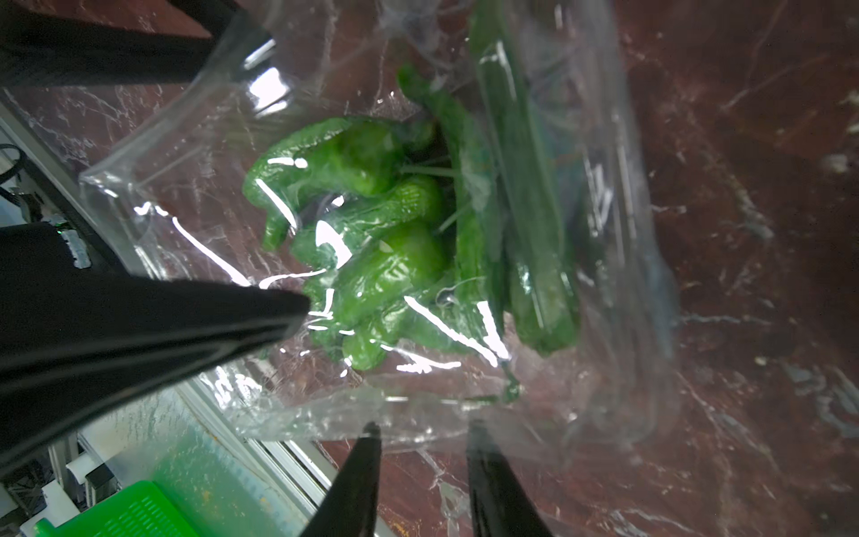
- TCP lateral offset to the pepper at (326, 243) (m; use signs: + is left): 0.040
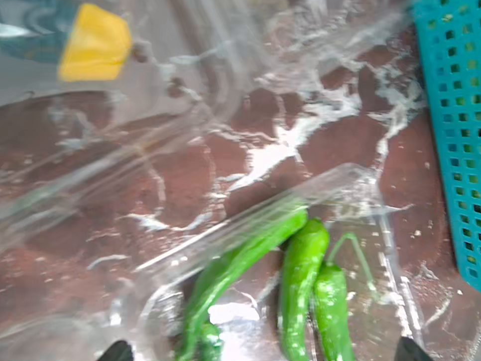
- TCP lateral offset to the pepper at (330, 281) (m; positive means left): -0.042
